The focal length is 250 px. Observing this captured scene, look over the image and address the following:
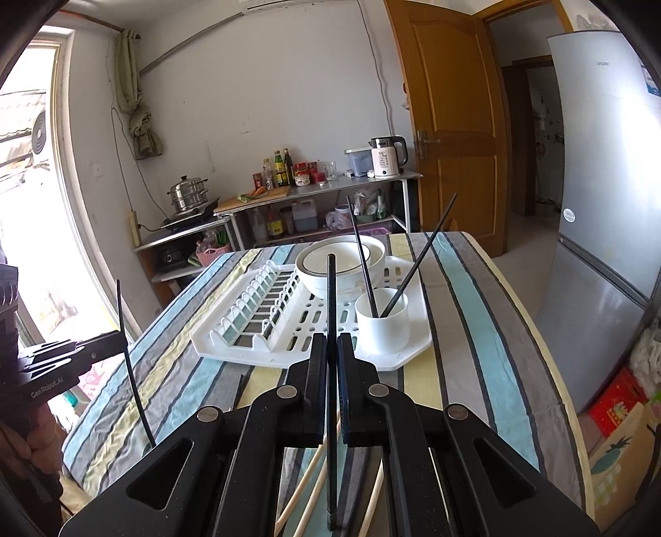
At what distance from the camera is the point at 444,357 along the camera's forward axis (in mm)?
300

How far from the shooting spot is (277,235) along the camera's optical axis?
1.73 metres

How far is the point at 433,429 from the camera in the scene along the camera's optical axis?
6.3 centimetres

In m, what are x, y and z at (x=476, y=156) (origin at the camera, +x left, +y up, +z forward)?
(-0.984, 0.805, 1.343)

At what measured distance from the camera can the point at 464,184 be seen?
143.9cm

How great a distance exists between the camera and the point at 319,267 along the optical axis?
1.497 ft

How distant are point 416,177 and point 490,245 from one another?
92.5cm

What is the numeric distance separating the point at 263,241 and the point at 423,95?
142.0cm

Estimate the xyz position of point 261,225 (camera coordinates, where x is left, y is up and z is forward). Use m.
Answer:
(0.451, 0.352, 1.666)

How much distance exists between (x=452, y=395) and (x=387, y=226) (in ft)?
5.22

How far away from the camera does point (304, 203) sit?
1.64m

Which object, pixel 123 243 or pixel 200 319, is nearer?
pixel 200 319

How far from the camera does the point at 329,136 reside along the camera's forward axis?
5.122ft

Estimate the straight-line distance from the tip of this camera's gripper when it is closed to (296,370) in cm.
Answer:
3.7

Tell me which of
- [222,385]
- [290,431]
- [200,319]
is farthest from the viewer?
[200,319]

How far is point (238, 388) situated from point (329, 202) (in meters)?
1.62

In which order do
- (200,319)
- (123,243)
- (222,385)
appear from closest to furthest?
(222,385) → (200,319) → (123,243)

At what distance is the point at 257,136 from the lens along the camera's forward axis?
4.980 ft

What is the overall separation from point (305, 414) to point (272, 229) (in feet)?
5.58

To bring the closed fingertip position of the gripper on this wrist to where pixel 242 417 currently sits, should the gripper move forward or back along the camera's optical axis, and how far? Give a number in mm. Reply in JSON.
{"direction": "back", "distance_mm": 60}

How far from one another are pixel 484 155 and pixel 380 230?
3.058ft

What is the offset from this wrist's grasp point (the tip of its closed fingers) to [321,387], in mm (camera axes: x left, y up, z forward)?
(4, -1, -47)

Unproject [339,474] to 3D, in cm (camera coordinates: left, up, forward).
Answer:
(-1.1, -19.3, 19.5)

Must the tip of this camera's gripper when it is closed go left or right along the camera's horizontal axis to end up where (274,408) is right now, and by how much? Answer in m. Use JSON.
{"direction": "left", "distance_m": 0.017}

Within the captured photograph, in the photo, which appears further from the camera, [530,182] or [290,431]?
[530,182]

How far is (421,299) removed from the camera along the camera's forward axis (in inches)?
15.31

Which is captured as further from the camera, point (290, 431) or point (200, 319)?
point (200, 319)
